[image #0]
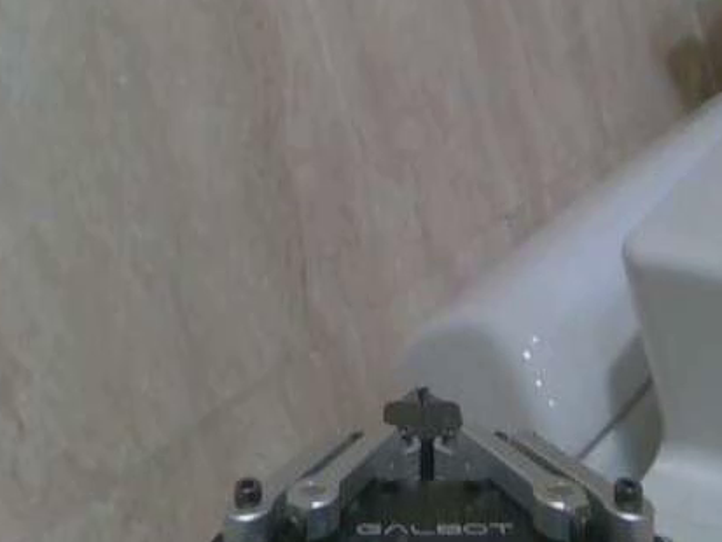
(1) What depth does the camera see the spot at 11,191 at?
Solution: The depth is 12.6 inches.
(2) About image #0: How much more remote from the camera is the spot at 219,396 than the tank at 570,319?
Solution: 2.8 inches farther.
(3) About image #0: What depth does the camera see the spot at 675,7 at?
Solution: It's about 28.0 inches away.
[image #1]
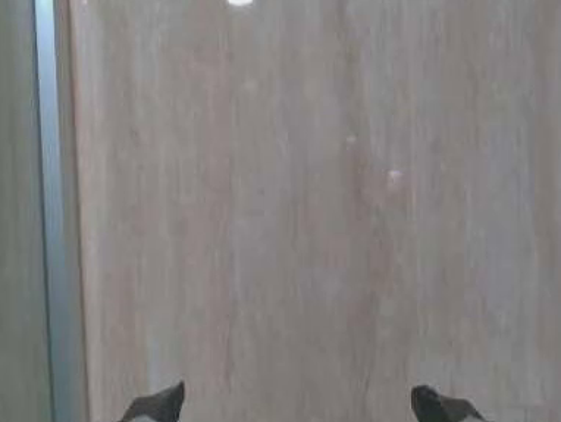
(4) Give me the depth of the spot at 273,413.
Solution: Close to 23.7 inches.
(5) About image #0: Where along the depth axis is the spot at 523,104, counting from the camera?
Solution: It's about 21.0 inches away.
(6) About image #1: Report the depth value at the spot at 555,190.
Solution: Somewhere near 24.4 inches.
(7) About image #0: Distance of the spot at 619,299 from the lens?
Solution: 12.0 inches.
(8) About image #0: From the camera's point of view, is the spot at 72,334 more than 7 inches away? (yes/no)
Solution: Yes.
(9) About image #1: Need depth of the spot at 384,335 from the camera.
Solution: Maybe 24.0 inches.
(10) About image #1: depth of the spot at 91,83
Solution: 24.9 inches.
